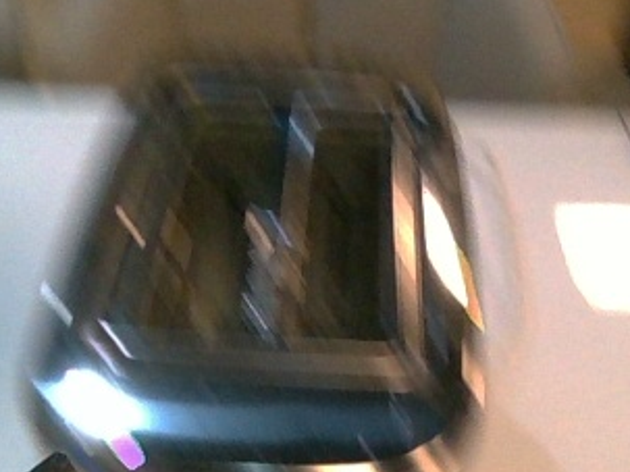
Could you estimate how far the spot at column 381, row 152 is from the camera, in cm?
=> About 35.2 centimeters.
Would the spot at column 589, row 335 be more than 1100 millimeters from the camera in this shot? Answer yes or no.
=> No.
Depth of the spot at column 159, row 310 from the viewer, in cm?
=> About 28.3 centimeters.
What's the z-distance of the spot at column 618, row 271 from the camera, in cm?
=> About 58.3 centimeters.
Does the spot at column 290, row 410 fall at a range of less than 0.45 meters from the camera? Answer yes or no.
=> Yes.
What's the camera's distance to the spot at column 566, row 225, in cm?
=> About 61.3 centimeters.
